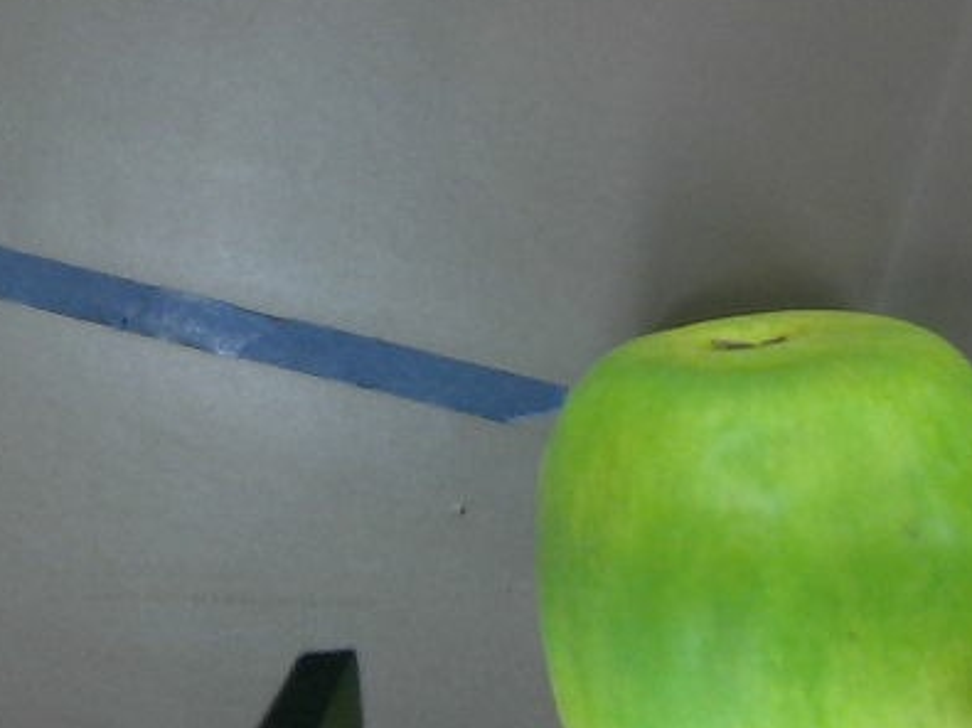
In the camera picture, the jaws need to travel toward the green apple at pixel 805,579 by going up.
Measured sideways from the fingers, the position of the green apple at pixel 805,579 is 1.2 cm to the right.
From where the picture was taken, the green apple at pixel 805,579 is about 14.4 cm away.
